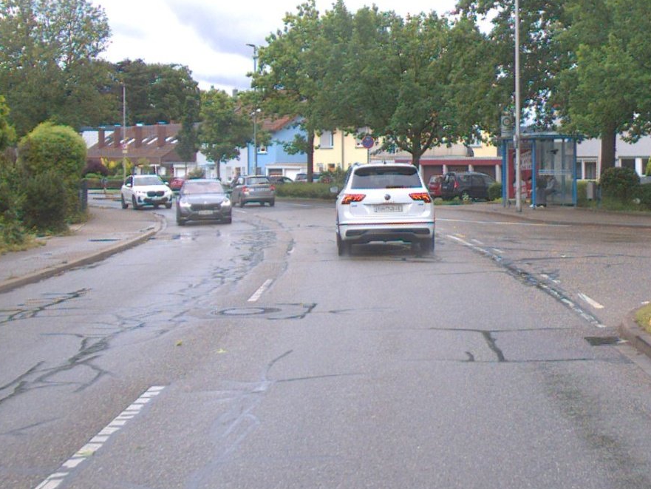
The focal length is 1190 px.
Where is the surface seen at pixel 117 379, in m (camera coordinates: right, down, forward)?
(-1.53, 0.95, 9.15)

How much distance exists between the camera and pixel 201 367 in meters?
9.63

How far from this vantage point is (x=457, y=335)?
10842 millimetres

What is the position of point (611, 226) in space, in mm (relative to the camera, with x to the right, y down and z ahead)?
(7169, -431, 29482)

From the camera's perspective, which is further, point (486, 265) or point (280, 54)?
point (280, 54)

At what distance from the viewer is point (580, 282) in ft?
51.4

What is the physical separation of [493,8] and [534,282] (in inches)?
1200

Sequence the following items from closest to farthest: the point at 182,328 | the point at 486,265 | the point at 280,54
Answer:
1. the point at 182,328
2. the point at 486,265
3. the point at 280,54

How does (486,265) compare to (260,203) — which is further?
(260,203)

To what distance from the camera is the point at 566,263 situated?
1883 cm

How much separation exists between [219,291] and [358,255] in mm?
6039

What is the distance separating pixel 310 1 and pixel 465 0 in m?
28.6

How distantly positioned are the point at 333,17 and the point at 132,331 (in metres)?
57.6

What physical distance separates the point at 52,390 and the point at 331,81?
50.1 m

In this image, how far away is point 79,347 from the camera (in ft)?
36.1

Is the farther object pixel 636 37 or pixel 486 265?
pixel 636 37

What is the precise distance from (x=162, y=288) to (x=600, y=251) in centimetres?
846

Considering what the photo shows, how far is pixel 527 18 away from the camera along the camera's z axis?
1554 inches

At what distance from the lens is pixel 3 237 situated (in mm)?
25147

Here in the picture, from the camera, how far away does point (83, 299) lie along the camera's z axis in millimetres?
15697

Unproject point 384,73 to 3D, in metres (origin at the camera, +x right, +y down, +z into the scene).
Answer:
(2.76, -7.61, 55.43)

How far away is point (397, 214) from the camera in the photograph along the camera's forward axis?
21262 mm

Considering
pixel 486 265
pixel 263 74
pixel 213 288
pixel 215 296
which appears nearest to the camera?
pixel 215 296
